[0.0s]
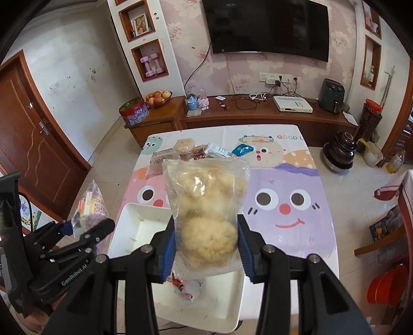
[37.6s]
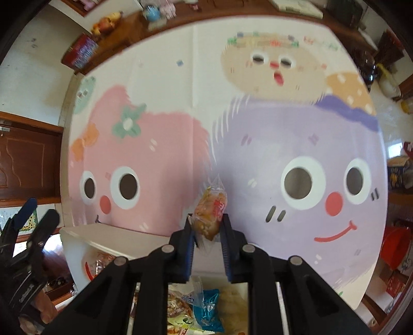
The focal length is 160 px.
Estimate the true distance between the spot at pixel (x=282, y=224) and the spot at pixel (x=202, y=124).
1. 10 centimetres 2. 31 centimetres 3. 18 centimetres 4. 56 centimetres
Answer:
3.
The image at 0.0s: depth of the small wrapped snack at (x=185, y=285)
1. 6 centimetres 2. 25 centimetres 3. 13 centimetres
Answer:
2.
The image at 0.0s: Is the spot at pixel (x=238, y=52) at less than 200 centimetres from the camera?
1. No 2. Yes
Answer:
2.
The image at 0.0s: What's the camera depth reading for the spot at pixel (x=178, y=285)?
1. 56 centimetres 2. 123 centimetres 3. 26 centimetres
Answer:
3.
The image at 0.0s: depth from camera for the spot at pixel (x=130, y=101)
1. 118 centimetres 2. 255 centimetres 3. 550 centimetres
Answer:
1.
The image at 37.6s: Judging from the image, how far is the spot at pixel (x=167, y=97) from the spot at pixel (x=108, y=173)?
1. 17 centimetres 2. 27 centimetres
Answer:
1.
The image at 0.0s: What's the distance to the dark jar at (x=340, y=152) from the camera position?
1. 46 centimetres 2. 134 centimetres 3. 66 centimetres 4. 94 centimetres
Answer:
4.
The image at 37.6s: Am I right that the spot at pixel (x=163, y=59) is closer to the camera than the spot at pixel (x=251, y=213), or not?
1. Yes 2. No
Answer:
2.
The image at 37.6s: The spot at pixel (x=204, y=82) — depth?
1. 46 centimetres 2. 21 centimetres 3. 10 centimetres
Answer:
2.
